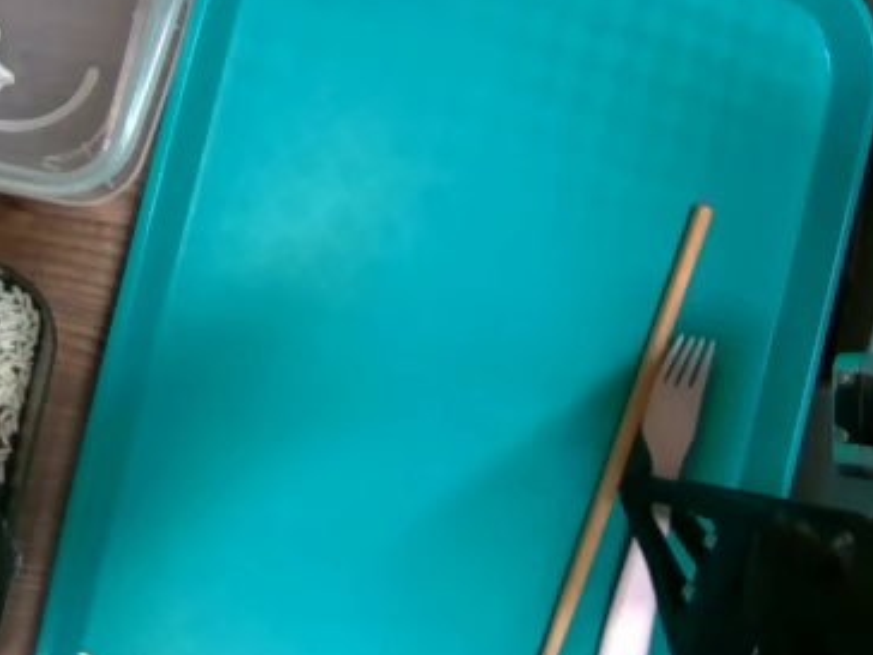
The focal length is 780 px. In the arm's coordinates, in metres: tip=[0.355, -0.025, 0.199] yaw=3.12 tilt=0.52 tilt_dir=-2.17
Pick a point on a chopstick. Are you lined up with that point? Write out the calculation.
Chopstick: pixel (701, 214)
Spot straight below the gripper: (215, 335)
Error right in the picture ~ 0.211 m
Error up in the picture ~ 0.049 m
Picture right, in the arm's axes = (cos(yaw), sin(yaw)) = (cos(3.12), sin(3.12)) = (-1.000, 0.022)
Picture up, in the arm's axes = (-sin(yaw), cos(yaw)) = (-0.022, -1.000)
Move = error right * picture right + error up * picture up = 0.211 * (-1.000, 0.022) + 0.049 * (-0.022, -1.000) = (-0.212, -0.044) m
Goal = tip + move = (0.355, -0.025) + (-0.212, -0.044) = (0.143, -0.069) m
Distance to move = sqrt((-0.212)**2 + (-0.044)**2) = 0.217 m
Lined up (within 0.02 m)? 0.217 >= 0.02, so no
